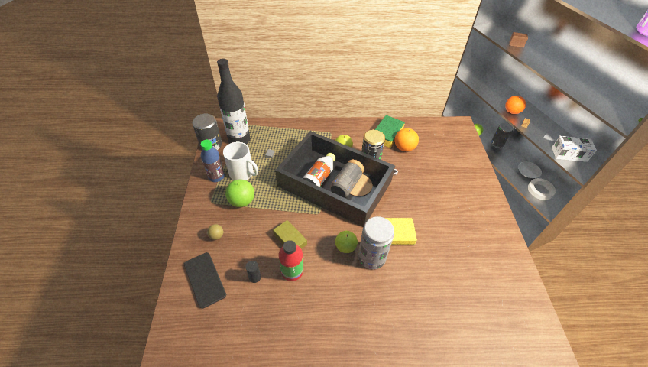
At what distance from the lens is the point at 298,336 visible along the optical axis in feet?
2.824

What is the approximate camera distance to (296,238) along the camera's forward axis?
99.8 centimetres

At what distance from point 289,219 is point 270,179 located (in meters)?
0.164

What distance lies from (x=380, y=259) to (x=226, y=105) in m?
0.641

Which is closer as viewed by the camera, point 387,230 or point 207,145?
point 387,230

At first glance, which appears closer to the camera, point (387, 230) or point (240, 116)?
point (387, 230)

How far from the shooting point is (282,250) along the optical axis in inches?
34.77

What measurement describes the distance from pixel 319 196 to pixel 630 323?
156.0 centimetres

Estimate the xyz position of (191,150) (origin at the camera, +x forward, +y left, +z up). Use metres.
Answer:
(2.215, 0.799, 0.200)

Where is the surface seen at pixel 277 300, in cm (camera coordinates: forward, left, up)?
(91.3, 11.5, -29.1)

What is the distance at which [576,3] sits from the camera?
1.259 meters

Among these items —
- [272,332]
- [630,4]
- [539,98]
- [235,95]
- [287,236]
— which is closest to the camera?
[272,332]

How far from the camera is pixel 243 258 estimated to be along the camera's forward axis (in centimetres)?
98.5

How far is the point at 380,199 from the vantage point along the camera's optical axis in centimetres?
110.7

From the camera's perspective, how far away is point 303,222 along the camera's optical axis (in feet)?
3.487

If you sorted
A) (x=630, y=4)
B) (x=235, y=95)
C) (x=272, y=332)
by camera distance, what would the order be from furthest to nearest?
(x=630, y=4) → (x=235, y=95) → (x=272, y=332)

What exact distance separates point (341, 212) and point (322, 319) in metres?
0.303

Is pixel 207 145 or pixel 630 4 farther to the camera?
pixel 630 4

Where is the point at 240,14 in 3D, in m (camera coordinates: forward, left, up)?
(1.314, 0.299, 0.605)

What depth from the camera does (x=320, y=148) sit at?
3.979 feet

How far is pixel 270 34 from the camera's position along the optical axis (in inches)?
54.23

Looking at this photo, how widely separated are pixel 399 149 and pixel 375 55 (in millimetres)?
443

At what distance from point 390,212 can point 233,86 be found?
60.1cm
